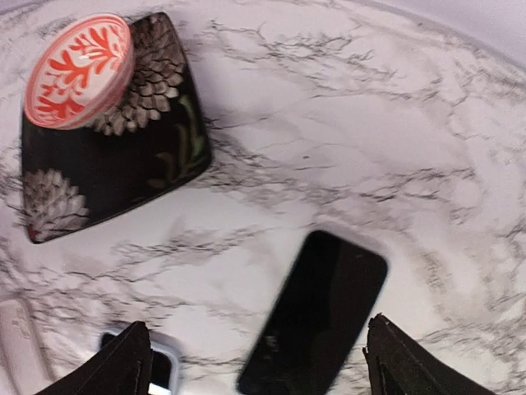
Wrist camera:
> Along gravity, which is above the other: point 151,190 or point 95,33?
Point 95,33
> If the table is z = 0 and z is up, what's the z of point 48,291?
About 0.0 centimetres
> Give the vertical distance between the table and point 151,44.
About 1.6 centimetres
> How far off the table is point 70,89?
About 2.9 centimetres
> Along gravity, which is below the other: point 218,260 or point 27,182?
Point 218,260
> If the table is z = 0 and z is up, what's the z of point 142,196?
About 2.1 centimetres
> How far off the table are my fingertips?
About 11.3 centimetres
